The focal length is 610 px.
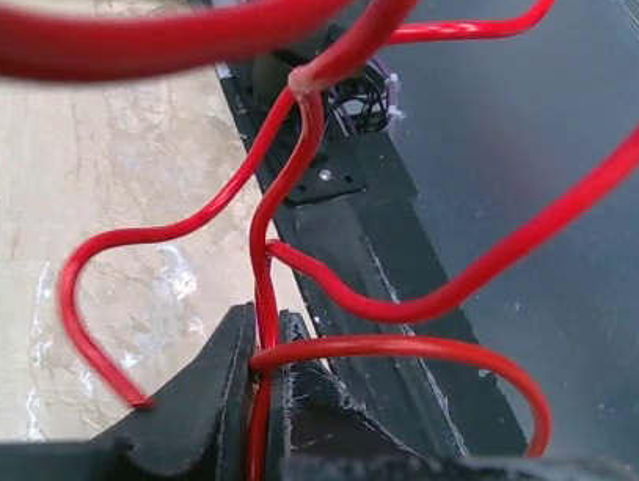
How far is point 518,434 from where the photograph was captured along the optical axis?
1.375 ft

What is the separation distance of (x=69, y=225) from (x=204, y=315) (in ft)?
0.36

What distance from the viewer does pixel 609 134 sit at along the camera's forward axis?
1.972ft

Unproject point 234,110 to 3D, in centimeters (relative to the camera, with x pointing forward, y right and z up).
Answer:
(48.8, -6.8, 10.4)

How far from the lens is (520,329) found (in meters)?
0.46

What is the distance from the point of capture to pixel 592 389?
45.4cm

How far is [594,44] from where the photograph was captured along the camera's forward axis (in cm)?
66.9

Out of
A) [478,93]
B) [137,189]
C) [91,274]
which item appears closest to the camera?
[91,274]

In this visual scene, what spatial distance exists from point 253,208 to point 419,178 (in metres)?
0.14

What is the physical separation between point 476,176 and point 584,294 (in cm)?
12.8

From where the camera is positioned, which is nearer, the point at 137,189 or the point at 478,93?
the point at 137,189

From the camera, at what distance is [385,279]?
17.64 inches

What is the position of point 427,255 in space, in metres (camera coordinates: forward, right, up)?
(0.469, 0.082, -0.011)

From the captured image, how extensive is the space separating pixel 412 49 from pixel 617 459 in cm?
38.5

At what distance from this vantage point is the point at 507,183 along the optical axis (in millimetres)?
529

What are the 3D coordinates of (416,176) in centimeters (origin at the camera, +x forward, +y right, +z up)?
(50.4, 8.0, 5.2)

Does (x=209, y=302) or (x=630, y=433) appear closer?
(x=209, y=302)

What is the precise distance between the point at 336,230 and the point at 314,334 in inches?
3.28

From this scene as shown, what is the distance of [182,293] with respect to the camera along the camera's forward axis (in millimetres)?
404

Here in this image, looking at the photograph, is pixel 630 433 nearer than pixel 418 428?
No

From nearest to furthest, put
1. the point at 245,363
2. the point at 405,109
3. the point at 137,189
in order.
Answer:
the point at 245,363, the point at 137,189, the point at 405,109

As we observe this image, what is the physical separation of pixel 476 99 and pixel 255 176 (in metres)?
0.24

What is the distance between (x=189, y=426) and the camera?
8.1 cm
